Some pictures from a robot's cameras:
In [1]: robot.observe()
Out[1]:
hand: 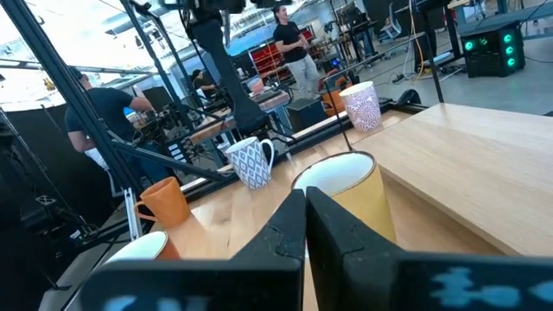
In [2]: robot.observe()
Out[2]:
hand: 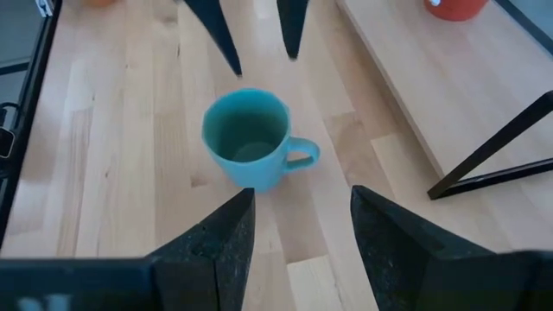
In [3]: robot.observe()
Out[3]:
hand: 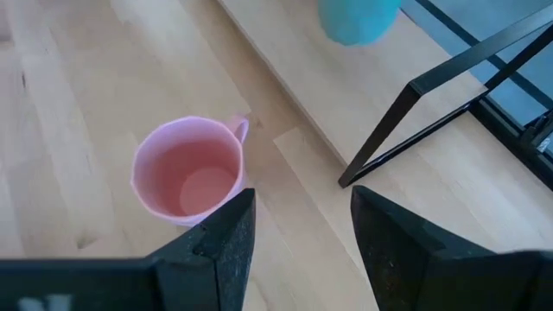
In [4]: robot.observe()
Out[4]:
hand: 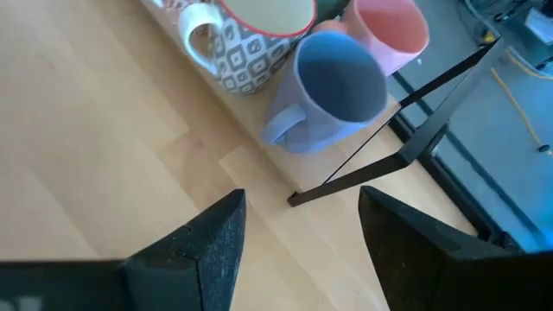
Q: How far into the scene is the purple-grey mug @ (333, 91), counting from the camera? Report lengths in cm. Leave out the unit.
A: 28
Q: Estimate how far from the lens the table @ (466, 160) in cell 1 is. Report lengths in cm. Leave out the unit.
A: 34
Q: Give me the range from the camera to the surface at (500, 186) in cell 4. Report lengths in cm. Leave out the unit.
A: 158
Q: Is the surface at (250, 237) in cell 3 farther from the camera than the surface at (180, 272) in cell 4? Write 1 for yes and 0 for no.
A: 1
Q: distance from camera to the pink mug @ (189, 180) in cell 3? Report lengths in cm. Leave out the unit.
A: 31
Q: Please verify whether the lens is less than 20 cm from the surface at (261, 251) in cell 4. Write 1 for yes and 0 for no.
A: 0
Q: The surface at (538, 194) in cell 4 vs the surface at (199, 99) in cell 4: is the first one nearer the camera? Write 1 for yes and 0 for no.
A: 0
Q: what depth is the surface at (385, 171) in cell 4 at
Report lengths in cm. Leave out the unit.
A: 19
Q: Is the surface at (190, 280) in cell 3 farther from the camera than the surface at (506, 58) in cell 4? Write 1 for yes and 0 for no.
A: 0
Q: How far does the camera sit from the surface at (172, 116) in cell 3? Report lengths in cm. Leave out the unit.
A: 35
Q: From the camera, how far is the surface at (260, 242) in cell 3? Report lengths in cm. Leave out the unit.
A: 29
